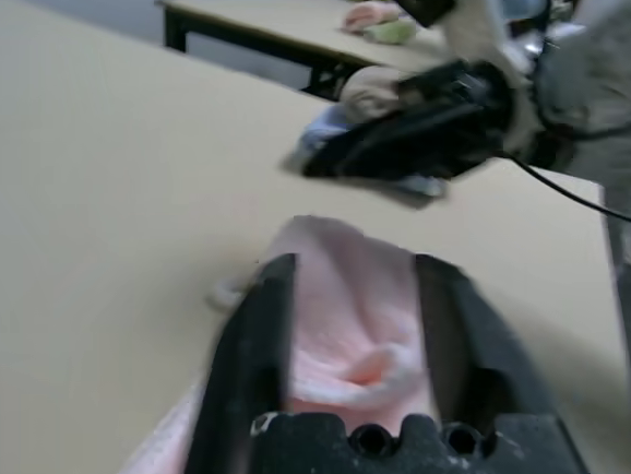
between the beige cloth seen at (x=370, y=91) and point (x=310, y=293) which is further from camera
beige cloth seen at (x=370, y=91)

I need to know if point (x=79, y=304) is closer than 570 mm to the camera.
Yes

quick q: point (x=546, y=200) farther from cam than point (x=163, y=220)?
Yes

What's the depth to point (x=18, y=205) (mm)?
350

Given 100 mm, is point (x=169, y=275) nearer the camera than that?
No

